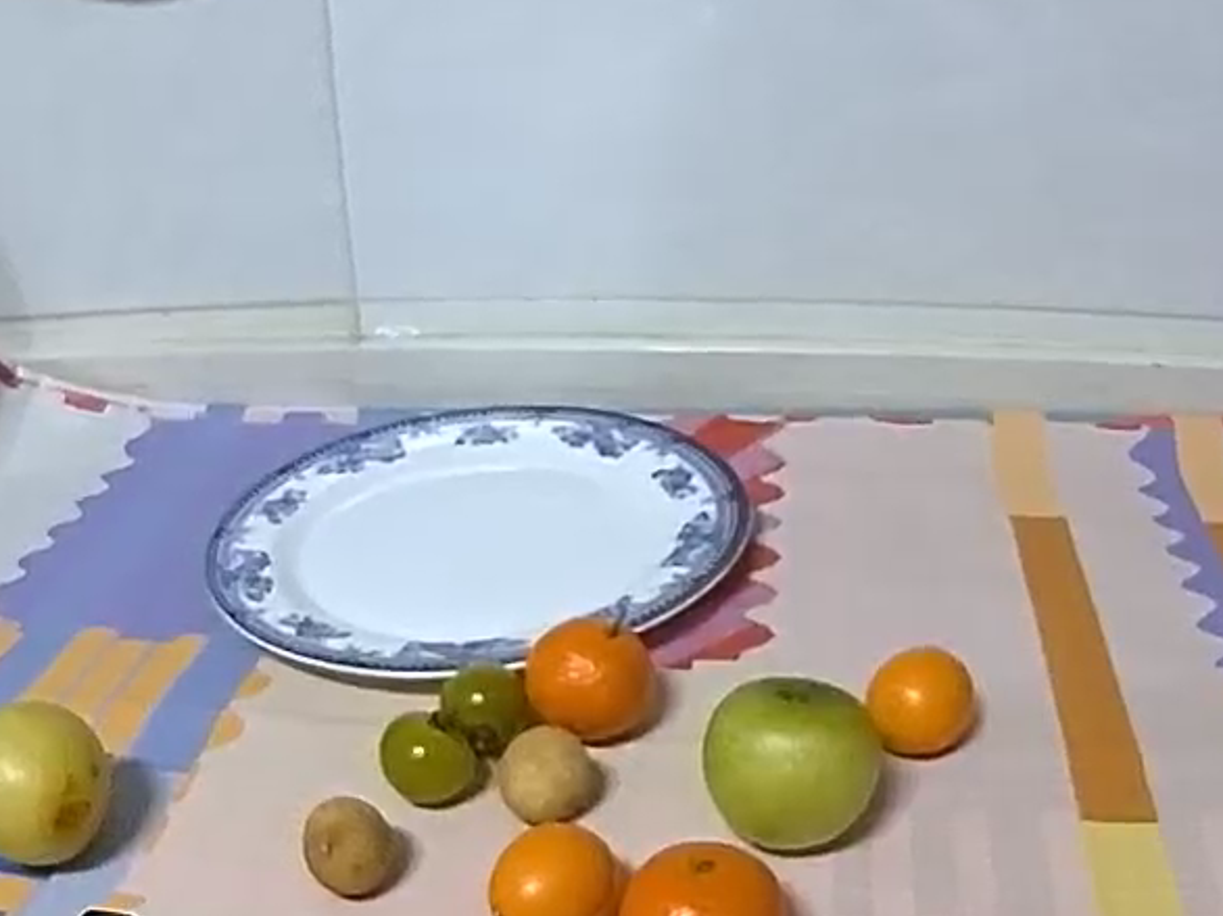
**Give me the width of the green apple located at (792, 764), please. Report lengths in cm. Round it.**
I'd say 5 cm.

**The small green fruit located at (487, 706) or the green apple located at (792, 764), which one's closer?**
It's the green apple.

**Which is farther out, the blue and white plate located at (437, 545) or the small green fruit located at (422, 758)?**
Probably the blue and white plate.

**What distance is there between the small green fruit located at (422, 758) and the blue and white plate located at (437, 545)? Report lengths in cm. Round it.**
Straight line: 16 cm.

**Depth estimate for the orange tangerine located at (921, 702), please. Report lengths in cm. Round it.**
39 cm.

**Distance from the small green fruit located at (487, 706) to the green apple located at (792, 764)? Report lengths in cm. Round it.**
It comes to 10 cm.

